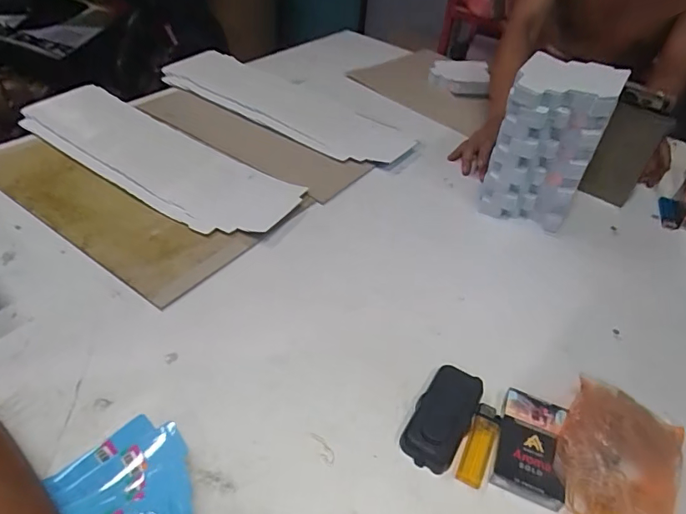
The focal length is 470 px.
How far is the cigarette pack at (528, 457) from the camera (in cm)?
44.5
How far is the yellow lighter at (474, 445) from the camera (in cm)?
44.9
